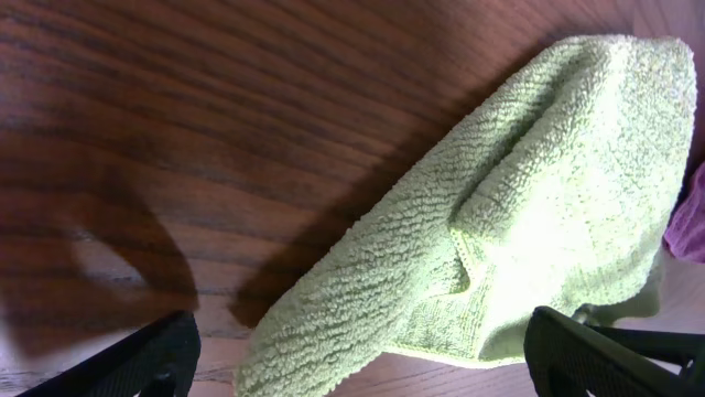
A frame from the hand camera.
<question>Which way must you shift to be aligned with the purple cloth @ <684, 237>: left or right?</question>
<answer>For the purple cloth @ <684, 237>, it's right.</answer>
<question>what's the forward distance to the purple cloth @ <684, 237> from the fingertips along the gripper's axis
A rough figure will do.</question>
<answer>21 centimetres in the pointing direction.</answer>
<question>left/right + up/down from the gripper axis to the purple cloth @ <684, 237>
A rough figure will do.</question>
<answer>The gripper should go 31 centimetres right and 11 centimetres down.</answer>
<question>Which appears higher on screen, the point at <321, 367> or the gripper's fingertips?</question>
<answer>In the image, the gripper's fingertips appear higher than the point at <321, 367>.</answer>
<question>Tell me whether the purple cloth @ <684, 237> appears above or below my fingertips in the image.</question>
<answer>In the image, the purple cloth @ <684, 237> is above the fingertips.</answer>
